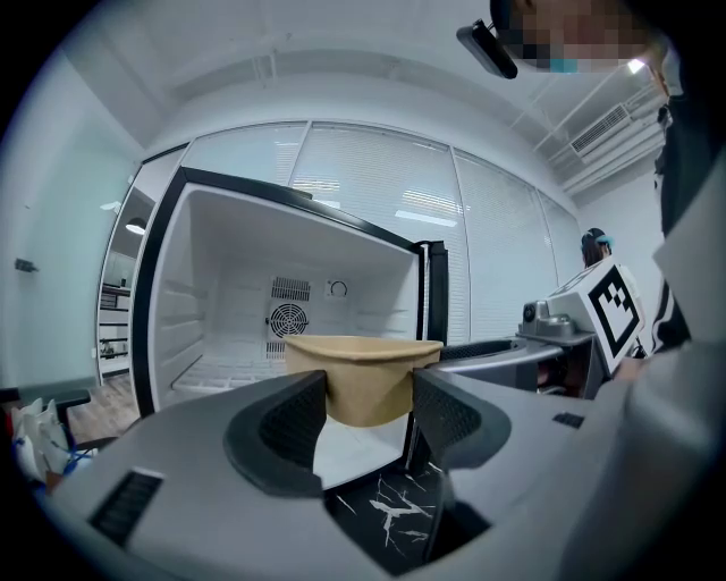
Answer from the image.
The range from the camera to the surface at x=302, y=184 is 0.853 m.
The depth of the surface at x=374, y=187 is 0.912 m.
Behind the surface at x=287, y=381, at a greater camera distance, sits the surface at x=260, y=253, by 0.242 m.
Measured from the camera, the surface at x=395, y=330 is 0.340 m away.
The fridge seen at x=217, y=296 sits 0.289 m from the camera.
